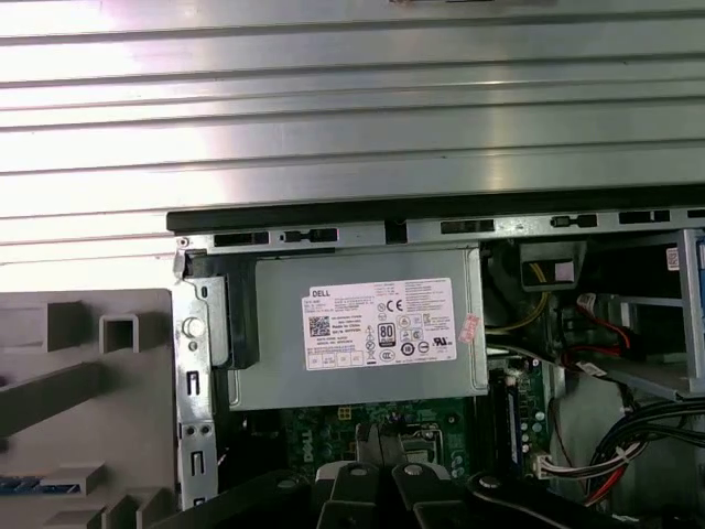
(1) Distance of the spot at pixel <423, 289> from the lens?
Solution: ~0.225 meters
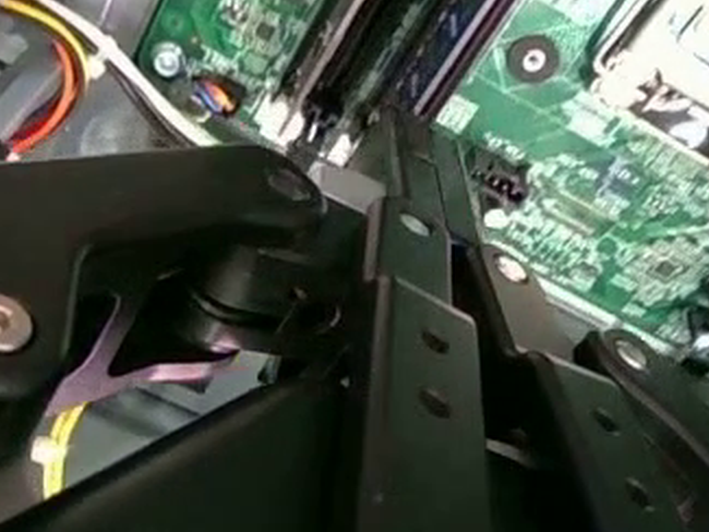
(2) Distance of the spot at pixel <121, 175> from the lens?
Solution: ~0.098 meters
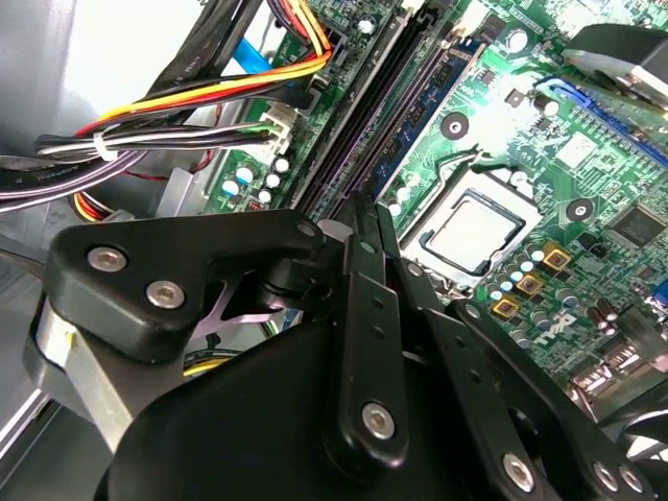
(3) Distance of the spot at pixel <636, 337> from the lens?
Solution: ~0.218 meters
